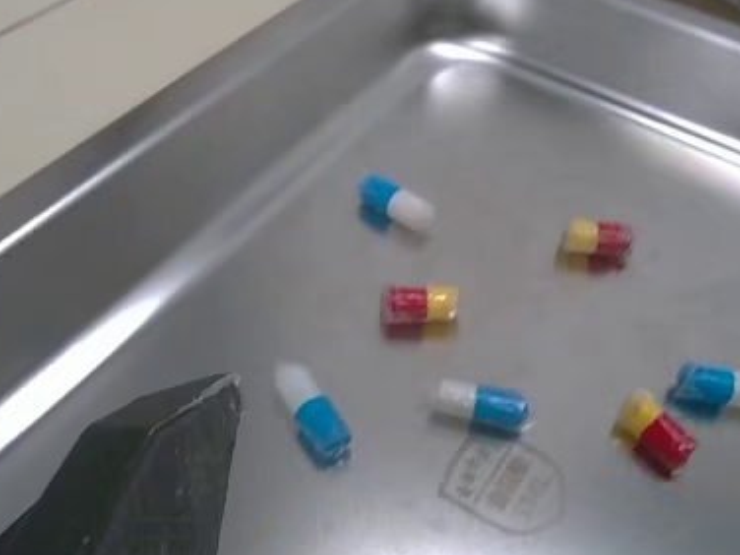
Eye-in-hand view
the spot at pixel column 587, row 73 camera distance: 23.9 cm
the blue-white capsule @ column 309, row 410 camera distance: 14.8 cm
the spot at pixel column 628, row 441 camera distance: 15.4 cm
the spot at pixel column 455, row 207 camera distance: 20.1 cm
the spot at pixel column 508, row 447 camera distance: 15.1 cm
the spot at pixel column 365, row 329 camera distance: 17.0 cm
